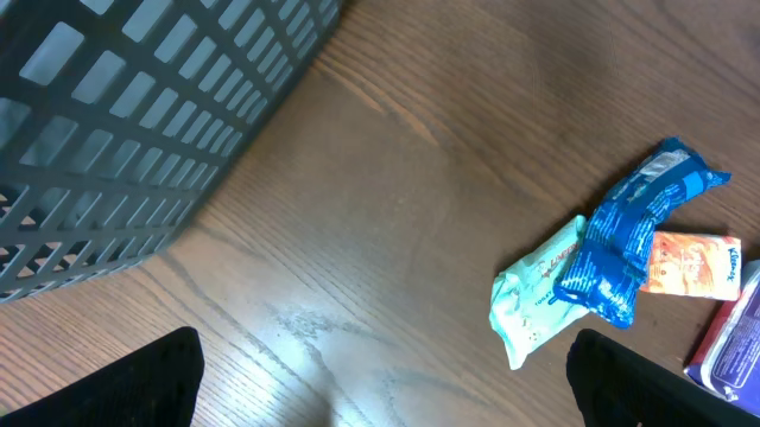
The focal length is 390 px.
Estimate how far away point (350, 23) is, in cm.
38.5
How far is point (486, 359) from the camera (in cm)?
35.9
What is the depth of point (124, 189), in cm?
23.4
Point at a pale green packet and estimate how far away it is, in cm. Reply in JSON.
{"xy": [529, 316], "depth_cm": 32.5}
